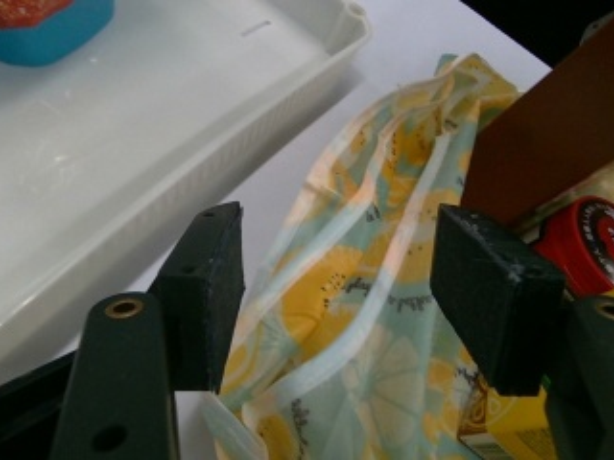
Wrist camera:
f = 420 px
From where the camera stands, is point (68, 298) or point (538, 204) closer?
point (68, 298)
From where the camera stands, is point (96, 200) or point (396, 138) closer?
point (96, 200)
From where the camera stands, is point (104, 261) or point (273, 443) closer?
point (273, 443)
